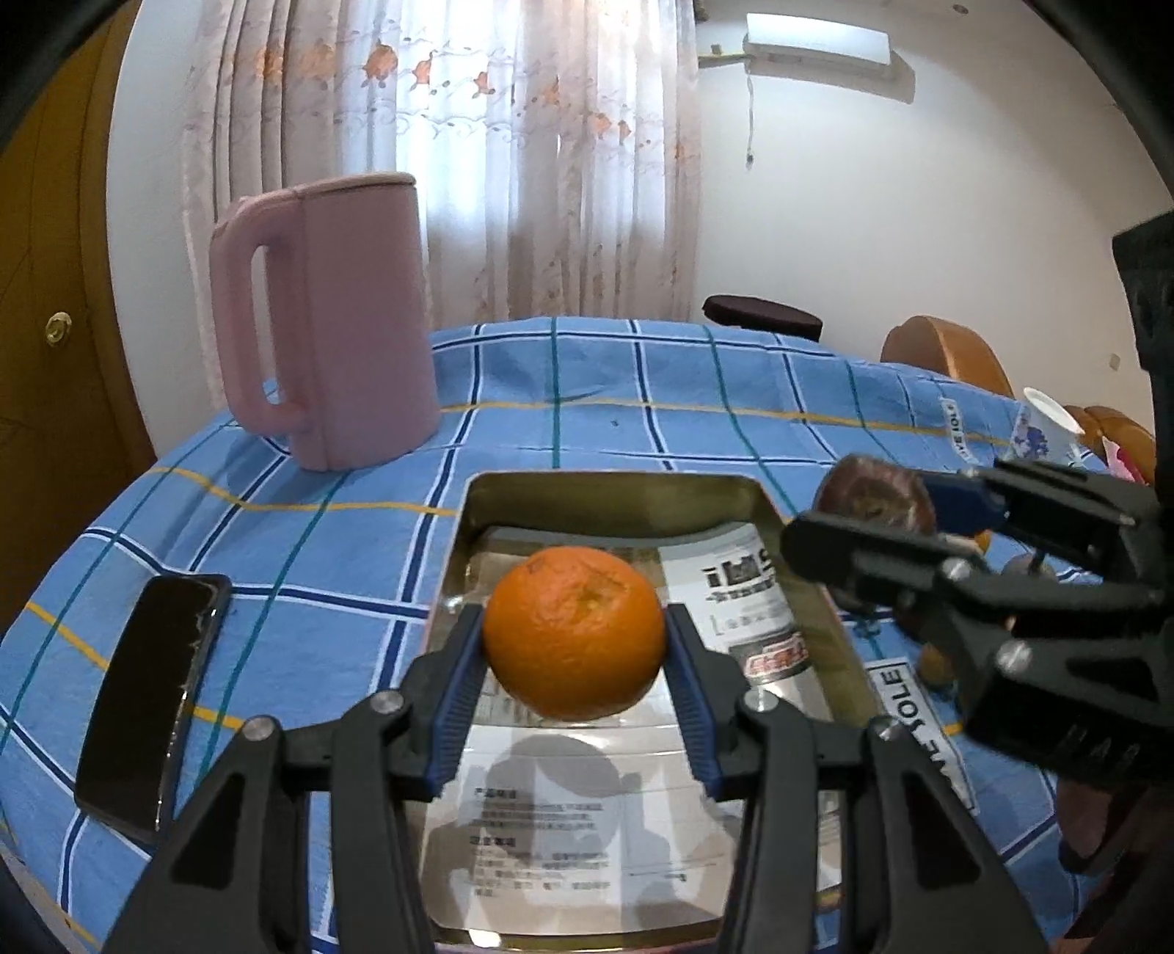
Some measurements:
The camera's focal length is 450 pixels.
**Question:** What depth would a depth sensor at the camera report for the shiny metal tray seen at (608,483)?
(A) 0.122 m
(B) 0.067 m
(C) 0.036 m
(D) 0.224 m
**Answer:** (D) 0.224 m

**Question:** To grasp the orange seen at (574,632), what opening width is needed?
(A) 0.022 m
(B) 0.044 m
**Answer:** (B) 0.044 m

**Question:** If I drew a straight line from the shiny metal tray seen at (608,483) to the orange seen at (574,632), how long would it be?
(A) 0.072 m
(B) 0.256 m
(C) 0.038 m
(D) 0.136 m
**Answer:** (D) 0.136 m

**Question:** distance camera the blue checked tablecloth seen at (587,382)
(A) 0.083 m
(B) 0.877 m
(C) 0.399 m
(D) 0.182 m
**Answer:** (C) 0.399 m

